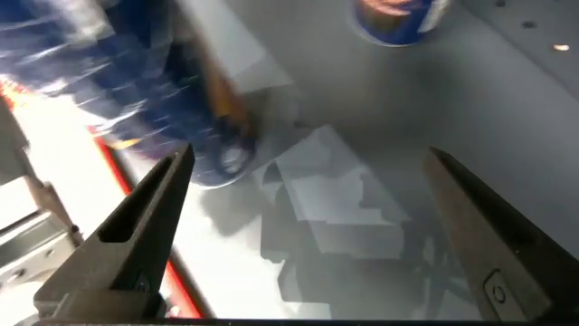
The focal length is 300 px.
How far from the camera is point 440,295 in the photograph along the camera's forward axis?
188mm

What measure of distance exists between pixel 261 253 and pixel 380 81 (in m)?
0.161

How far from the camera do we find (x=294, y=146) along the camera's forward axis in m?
0.224

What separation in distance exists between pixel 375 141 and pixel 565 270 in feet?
0.519

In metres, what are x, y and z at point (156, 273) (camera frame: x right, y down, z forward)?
(-0.039, 0.033, 0.087)

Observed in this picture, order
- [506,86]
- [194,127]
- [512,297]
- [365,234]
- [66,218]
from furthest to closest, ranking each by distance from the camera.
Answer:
[66,218] > [506,86] > [365,234] > [194,127] > [512,297]

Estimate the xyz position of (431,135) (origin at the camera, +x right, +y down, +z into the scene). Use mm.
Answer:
(107, -20, 220)

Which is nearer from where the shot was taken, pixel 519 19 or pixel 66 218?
pixel 519 19

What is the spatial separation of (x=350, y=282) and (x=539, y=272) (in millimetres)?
137

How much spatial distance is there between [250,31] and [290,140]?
10.7 centimetres

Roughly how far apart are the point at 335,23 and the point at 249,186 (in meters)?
0.160

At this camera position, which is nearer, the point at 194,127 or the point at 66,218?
the point at 194,127

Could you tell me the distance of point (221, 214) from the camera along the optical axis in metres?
0.211

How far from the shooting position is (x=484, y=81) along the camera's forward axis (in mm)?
231

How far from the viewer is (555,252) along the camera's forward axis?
73 mm

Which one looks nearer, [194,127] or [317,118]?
[194,127]

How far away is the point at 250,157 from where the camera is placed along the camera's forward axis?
223 mm

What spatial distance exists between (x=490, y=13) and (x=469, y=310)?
234mm

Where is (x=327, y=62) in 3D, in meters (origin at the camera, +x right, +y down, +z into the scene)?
(0.033, -0.083, 0.244)

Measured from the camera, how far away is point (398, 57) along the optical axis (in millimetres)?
242

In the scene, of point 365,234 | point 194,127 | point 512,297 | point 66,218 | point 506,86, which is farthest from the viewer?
point 66,218

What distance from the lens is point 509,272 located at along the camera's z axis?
7.4cm

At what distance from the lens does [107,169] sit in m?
0.226
